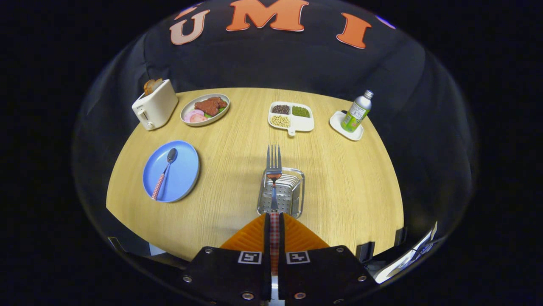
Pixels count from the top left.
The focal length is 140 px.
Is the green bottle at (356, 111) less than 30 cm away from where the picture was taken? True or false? false
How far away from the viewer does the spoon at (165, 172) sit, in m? 0.306 m
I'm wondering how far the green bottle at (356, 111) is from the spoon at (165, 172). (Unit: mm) 631 mm
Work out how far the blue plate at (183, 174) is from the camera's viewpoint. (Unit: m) 0.316 m
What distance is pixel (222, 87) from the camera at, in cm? 66.3 cm
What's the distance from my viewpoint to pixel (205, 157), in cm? 35.9 cm
